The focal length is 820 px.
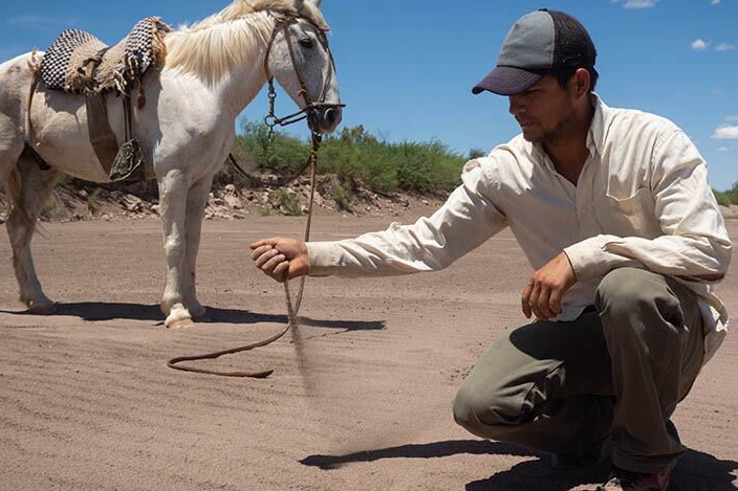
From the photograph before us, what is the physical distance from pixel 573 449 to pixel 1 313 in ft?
18.6

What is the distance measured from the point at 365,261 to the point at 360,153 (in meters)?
22.9

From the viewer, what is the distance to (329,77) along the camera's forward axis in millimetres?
6862

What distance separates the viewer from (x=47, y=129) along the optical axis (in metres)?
7.26

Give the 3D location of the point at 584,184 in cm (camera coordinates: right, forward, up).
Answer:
(80, 299, 22)

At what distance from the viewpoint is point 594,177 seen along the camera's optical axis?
117 inches

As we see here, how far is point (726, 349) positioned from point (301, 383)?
11.0ft

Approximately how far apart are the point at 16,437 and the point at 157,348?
200 centimetres

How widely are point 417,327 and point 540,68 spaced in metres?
4.13

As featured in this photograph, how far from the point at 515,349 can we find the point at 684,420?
4.68 ft

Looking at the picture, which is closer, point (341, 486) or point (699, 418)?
point (341, 486)

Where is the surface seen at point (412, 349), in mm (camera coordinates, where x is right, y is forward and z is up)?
(311, 5796, -733)

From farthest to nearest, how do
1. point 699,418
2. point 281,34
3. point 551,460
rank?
1. point 281,34
2. point 699,418
3. point 551,460

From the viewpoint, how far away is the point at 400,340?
6.12 m

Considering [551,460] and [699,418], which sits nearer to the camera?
[551,460]

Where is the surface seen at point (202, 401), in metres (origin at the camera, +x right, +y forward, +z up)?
(-0.87, 4.37, -0.82)

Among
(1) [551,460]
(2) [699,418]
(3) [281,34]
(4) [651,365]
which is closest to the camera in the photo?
(4) [651,365]

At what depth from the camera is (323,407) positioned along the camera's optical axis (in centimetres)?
424

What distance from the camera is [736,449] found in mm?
3529

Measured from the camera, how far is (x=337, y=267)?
10.6 ft

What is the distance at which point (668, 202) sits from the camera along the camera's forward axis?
281 centimetres

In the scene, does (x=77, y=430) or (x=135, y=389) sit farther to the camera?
(x=135, y=389)

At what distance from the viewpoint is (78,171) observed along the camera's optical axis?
744cm
